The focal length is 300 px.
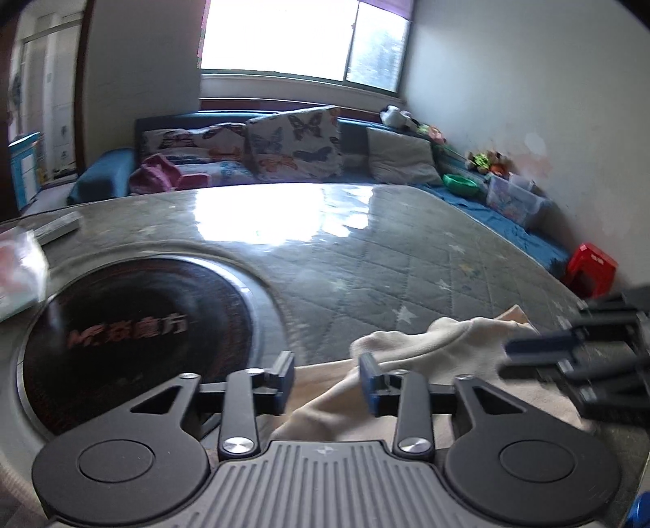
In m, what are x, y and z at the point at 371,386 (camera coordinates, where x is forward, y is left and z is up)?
(0.108, -0.018, -0.038)

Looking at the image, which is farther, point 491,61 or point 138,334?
point 491,61

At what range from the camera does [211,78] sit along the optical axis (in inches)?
73.55

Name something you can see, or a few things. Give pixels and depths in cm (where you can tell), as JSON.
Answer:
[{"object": "plastic bag", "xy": [16, 276]}, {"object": "round black hob", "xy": [134, 325], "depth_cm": 21.7}, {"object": "cream garment", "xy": [447, 345], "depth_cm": 22.1}, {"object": "glass-topped table", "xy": [406, 264]}, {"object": "red stool", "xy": [589, 268]}]

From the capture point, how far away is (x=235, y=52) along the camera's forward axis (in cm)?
190.6

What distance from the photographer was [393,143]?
201.4cm

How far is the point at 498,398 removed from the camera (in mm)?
80

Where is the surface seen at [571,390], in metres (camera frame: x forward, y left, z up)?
(0.122, -0.141, -0.060)

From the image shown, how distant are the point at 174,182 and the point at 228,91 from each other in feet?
4.45

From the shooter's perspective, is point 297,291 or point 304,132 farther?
point 304,132

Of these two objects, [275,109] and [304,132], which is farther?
[275,109]

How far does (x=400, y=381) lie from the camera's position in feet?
0.35

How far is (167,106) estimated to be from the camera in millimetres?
1410

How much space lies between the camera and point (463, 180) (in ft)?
6.52

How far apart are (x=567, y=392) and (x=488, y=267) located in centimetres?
30.6

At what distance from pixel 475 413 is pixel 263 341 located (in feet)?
0.61

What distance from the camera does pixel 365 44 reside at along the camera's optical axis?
2.27m

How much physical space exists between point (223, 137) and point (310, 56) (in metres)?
1.51
